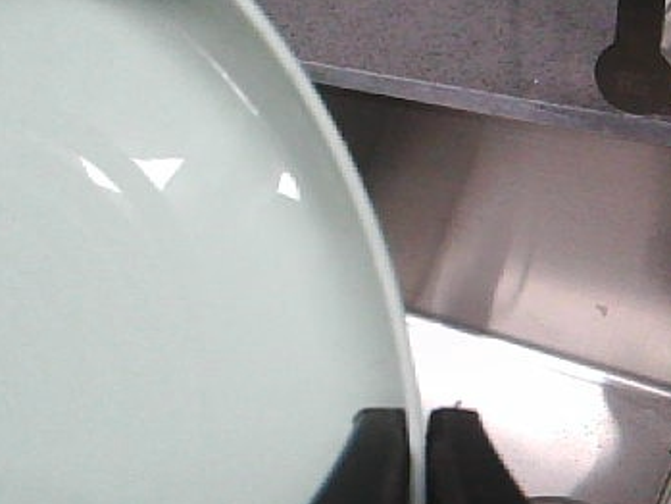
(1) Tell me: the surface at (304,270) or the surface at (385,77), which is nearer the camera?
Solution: the surface at (304,270)
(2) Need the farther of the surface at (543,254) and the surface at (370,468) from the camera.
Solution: the surface at (543,254)
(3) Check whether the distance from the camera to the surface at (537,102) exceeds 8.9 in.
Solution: yes
